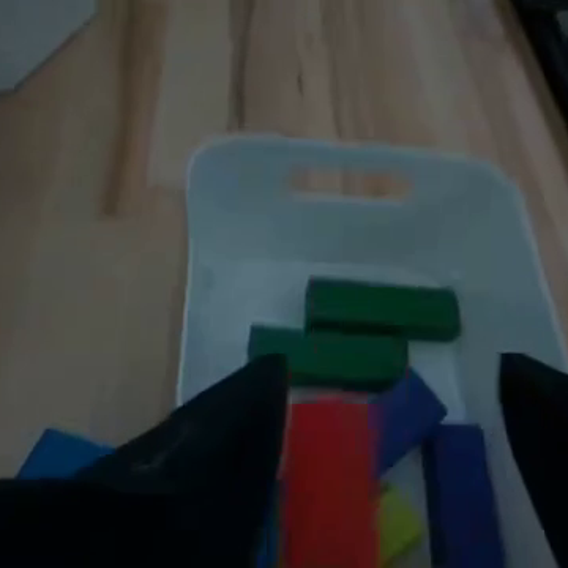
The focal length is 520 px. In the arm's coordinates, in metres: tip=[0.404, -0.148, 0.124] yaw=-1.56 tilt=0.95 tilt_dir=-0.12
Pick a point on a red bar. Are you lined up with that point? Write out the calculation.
Red bar: pixel (328, 458)
Where the gripper would land if lowered vertically: (328, 475)
Gap right in the image ~ 0.000 m
Gap up in the image ~ 0.007 m
Image right, in the arm's axes = (cos(yaw), sin(yaw)) = (cos(-1.56), sin(-1.56)) = (0.011, -1.000)
Image up, in the arm's axes = (-sin(yaw), cos(yaw)) = (1.000, 0.011)
Move = gap right * image right + gap up * image up = 0.000 * (0.011, -1.000) + 0.007 * (1.000, 0.011) = (0.007, 0.000) m
Goal = tip + move = (0.404, -0.148) + (0.007, 0.000) = (0.411, -0.148) m
Length of the move = sqrt(0.007**2 + 0.000**2) = 0.007 m
Lined up (within 0.02 m)? 0.007 < 0.02, so yes
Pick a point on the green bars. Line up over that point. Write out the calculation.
Green bars: pixel (374, 322)
Where the gripper would land if lowered vertically: (328, 475)
Gap right in the image ~ 0.023 m
Gap up in the image ~ 0.076 m
Image right, in the arm's axes = (cos(yaw), sin(yaw)) = (cos(-1.56), sin(-1.56)) = (0.011, -1.000)
Image up, in the arm's axes = (-sin(yaw), cos(yaw)) = (1.000, 0.011)
Move = gap right * image right + gap up * image up = 0.023 * (0.011, -1.000) + 0.076 * (1.000, 0.011) = (0.076, -0.022) m
Goal = tip + move = (0.404, -0.148) + (0.076, -0.022) = (0.480, -0.170) m
Length of the move = sqrt(0.076**2 + (-0.022)**2) = 0.079 m
Lined up before moving (within 0.02 m)? 0.079 >= 0.02, so no
